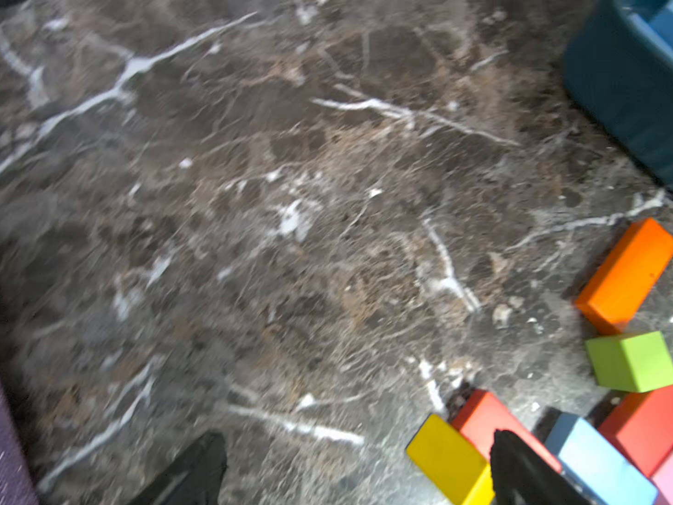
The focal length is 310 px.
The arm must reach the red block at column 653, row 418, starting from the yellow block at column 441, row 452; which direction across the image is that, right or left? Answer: right
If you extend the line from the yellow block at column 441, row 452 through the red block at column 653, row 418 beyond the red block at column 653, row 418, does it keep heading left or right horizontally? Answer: right
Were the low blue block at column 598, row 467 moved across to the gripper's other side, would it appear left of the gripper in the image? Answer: yes
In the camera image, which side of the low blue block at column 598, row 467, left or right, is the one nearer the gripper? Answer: left
